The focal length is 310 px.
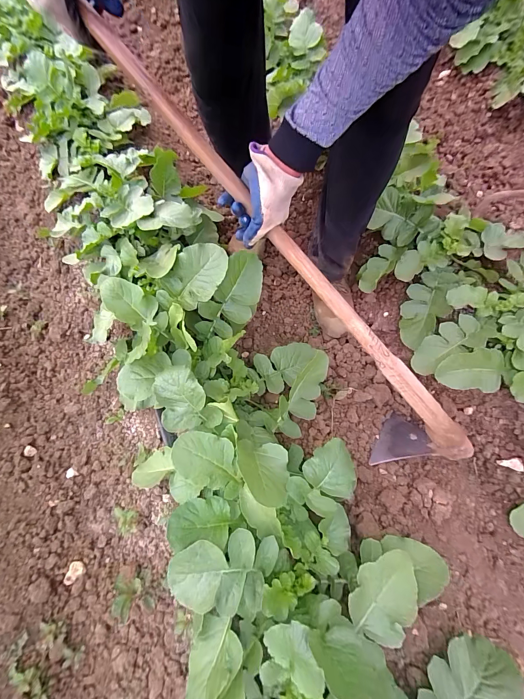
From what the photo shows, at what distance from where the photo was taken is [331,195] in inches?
23.74

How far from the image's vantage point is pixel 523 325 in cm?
61.0

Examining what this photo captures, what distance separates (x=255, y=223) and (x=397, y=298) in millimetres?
483

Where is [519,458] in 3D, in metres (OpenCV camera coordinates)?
(0.527, 0.221, 0.631)

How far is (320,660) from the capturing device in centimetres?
36.8

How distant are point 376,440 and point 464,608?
1.032 ft

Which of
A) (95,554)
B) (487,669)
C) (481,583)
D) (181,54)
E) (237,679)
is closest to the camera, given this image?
(237,679)

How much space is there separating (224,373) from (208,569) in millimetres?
347

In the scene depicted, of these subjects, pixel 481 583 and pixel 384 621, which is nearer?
pixel 384 621

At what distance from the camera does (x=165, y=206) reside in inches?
26.59

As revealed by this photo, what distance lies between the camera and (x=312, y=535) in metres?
0.500

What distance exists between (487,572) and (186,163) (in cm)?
133.8

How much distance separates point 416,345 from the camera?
2.315 feet

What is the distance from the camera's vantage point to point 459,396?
67.9cm

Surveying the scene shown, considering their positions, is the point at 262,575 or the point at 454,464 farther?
the point at 454,464

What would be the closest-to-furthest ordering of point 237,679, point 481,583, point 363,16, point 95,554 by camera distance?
1. point 363,16
2. point 237,679
3. point 481,583
4. point 95,554

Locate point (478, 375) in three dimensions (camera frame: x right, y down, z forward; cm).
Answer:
(43.5, 5.1, 61.3)

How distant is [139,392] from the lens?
548 mm

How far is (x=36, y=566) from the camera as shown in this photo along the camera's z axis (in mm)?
629

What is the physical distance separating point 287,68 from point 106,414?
115.3 cm

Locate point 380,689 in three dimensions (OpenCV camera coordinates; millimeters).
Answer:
(149, 425, 394)

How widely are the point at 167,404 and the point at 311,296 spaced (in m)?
0.483

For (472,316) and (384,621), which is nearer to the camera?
(384,621)
